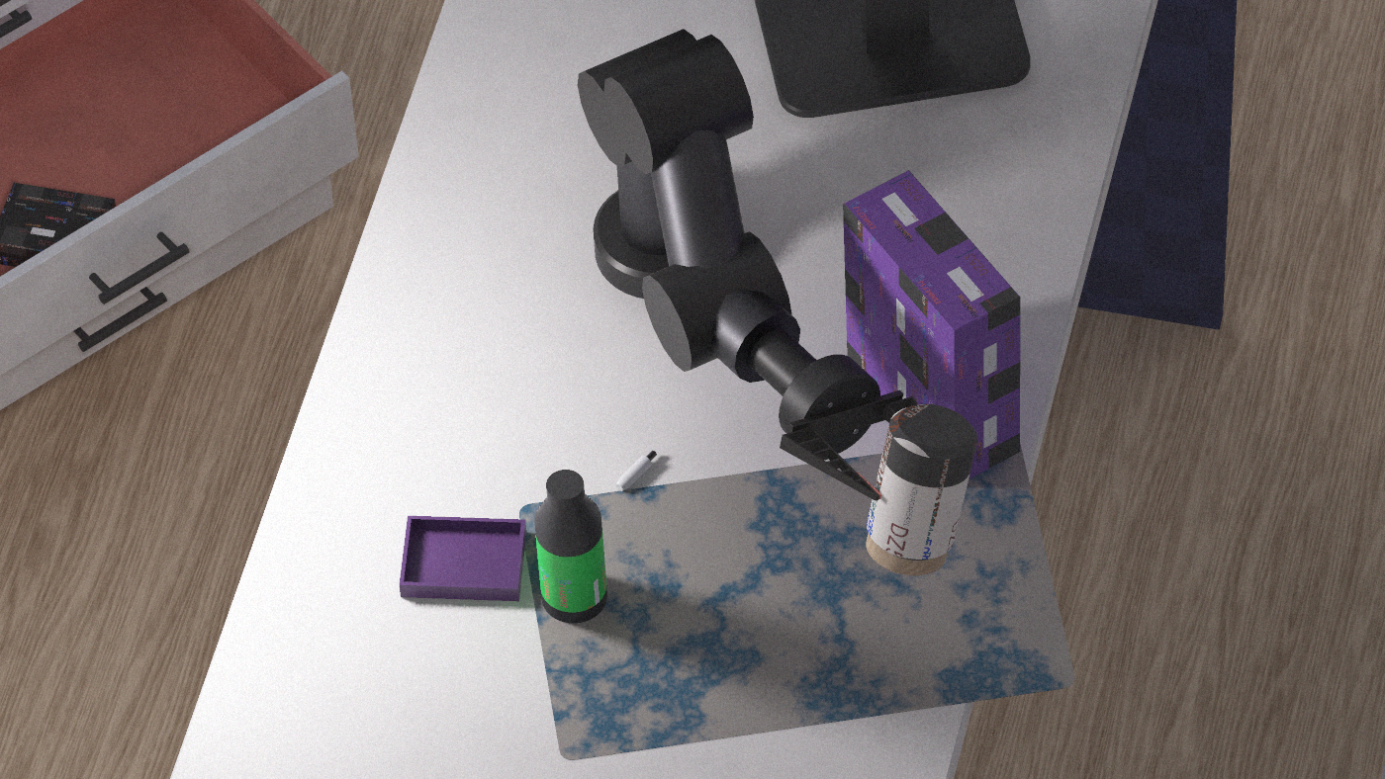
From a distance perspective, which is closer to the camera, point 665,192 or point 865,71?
point 665,192

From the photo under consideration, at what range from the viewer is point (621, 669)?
16.908 feet

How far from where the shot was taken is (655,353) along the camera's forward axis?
5355 millimetres

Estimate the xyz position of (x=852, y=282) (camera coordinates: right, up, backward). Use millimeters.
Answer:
(130, 88, -5247)

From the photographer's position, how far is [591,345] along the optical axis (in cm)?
536.3

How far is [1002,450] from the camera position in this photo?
525.8 centimetres

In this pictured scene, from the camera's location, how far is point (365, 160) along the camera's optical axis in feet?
22.057

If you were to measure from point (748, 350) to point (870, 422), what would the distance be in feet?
0.383

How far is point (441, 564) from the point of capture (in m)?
5.222

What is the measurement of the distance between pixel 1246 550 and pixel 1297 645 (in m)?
0.125

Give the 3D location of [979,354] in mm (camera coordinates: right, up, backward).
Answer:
(230, 28, -5141)

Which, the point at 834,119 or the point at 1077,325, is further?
the point at 1077,325

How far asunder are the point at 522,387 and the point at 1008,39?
551 mm

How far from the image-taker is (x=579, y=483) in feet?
16.678

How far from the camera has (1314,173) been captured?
6664mm

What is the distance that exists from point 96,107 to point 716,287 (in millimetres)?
1417

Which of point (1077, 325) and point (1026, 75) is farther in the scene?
point (1077, 325)
